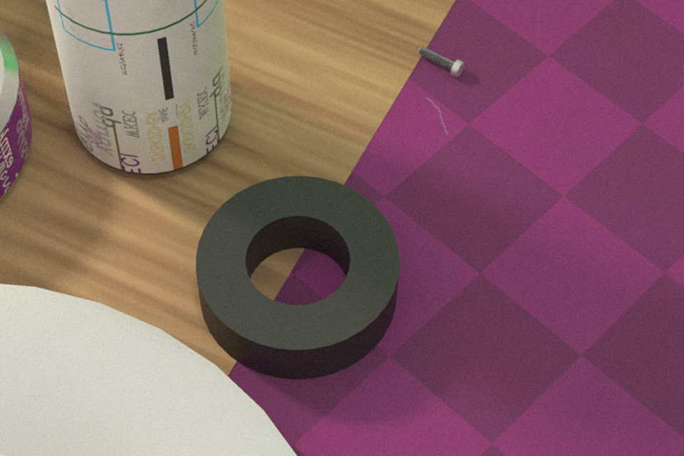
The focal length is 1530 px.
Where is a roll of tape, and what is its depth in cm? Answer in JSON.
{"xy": [298, 328], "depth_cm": 45.3}
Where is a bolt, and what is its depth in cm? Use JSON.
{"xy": [443, 61], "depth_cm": 52.7}
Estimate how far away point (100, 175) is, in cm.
50.4
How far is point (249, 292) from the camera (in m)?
0.459
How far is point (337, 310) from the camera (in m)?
0.456
